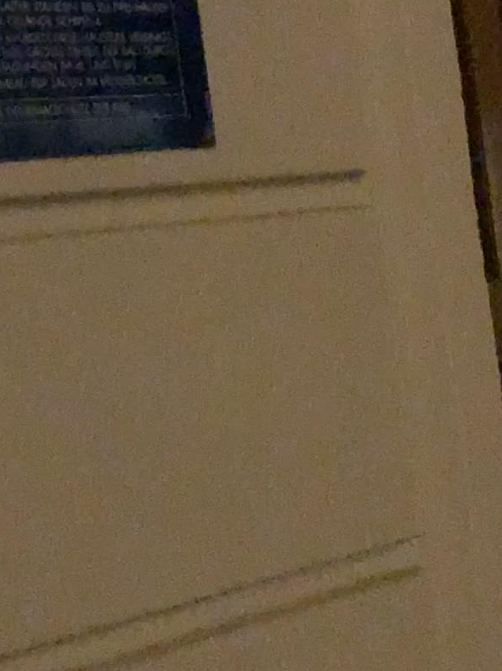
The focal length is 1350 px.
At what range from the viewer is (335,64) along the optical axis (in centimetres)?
136

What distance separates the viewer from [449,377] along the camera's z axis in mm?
1493

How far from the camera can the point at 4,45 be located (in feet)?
3.69

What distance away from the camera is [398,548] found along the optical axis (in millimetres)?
1363

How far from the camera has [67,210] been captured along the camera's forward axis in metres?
1.17

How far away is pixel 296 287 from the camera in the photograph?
1307mm

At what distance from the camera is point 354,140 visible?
1.37m

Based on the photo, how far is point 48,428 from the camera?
1.14m

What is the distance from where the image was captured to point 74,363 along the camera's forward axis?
115cm
